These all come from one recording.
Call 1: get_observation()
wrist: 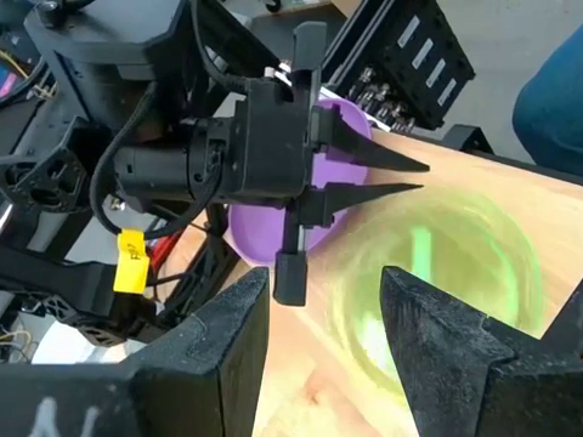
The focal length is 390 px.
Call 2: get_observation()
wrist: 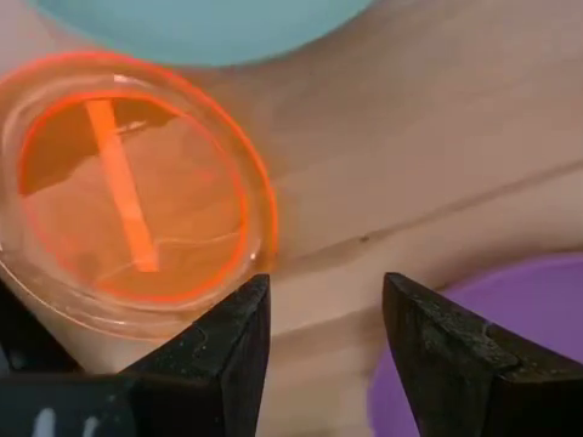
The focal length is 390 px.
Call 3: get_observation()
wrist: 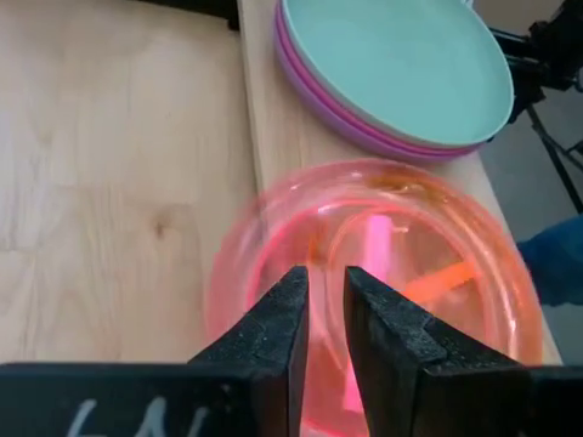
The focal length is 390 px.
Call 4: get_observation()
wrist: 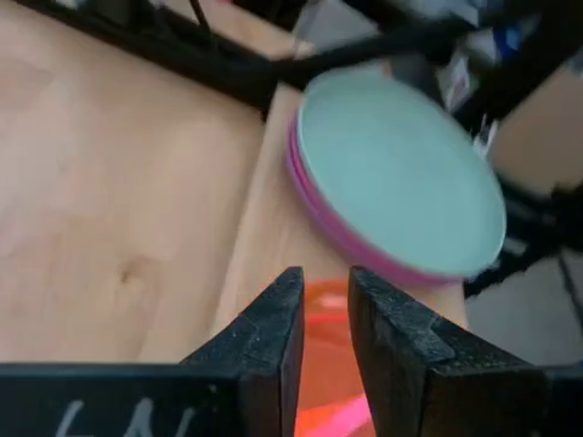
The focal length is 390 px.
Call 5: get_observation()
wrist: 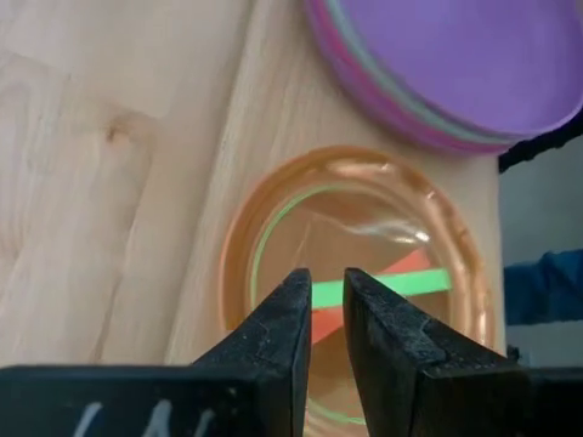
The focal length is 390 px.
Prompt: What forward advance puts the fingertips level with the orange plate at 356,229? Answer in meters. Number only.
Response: 0.106

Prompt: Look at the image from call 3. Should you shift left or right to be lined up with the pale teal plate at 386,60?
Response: right

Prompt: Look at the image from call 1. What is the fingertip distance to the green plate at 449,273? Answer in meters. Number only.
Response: 0.201

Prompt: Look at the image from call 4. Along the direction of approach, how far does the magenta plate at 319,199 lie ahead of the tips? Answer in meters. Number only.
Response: 0.163

